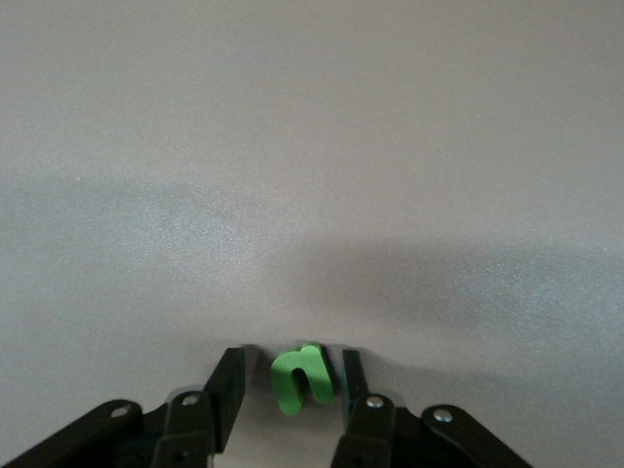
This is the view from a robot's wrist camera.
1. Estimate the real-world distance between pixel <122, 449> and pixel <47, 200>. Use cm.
12.3 centimeters
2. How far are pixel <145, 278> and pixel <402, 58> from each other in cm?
14.8 centimeters
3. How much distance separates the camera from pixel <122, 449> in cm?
10.3 centimeters
